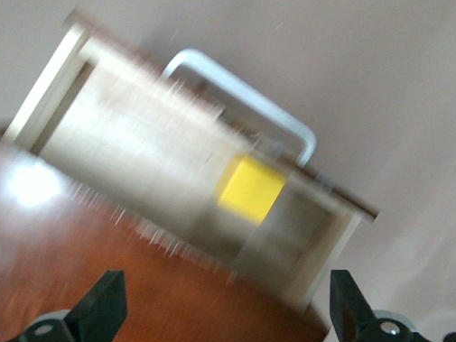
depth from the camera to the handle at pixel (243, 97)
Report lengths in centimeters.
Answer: 48.4 centimeters, roughly.
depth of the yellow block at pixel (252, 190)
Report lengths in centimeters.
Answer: 34.7 centimeters, roughly.
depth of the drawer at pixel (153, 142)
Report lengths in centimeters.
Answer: 36.4 centimeters, roughly.
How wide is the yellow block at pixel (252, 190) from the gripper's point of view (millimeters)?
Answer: The yellow block at pixel (252, 190): about 58 millimeters.
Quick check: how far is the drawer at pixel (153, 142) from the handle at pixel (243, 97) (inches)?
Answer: Roughly 6.6 inches.
